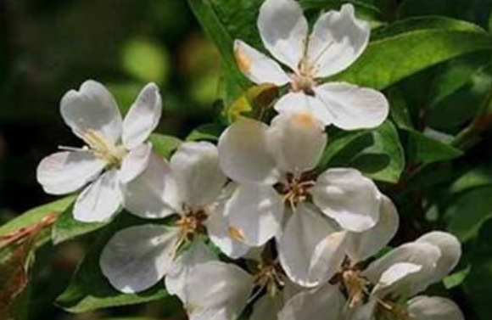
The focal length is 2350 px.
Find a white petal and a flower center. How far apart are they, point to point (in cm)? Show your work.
White petal: pixel (310, 247), depth ≈ 54.7 cm
Flower center: pixel (104, 148), depth ≈ 58.2 cm
Offset in the image plane ≈ 5.5 cm
Depth offset = 58.2 - 54.7 = 3.5 cm
Distance = √(offset in the image plane² + depth offset²) = √(5.5² + 3.5²) = 6.5 cm
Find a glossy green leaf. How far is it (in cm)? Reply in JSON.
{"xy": [413, 50], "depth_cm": 57.3}
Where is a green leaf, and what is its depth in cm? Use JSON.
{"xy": [97, 283], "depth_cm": 57.8}
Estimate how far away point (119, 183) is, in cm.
56.8
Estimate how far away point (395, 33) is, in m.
0.581
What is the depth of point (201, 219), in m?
0.566
